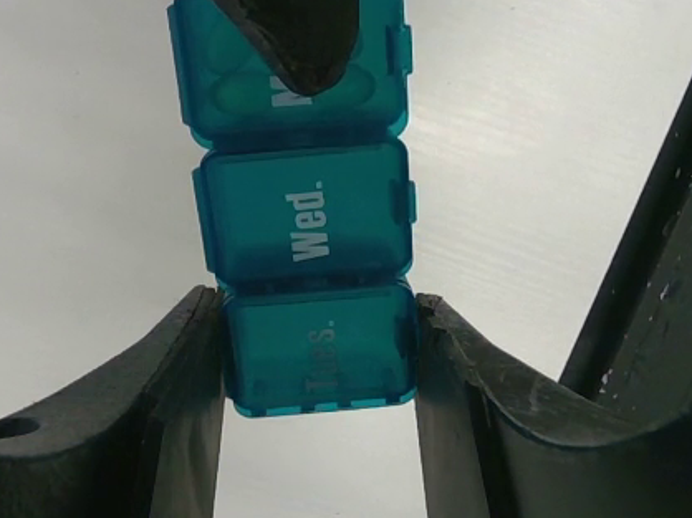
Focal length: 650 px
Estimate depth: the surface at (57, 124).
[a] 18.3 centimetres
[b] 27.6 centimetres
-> [b] 27.6 centimetres
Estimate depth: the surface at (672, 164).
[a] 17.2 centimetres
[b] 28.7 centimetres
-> [b] 28.7 centimetres
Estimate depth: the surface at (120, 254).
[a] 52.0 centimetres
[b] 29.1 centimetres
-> [b] 29.1 centimetres
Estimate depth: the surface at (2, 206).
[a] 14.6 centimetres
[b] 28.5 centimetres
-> [b] 28.5 centimetres
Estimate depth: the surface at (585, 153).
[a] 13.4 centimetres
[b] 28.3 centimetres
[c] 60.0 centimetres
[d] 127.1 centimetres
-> [b] 28.3 centimetres
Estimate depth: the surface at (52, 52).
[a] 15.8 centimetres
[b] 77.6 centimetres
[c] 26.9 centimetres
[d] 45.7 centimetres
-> [c] 26.9 centimetres
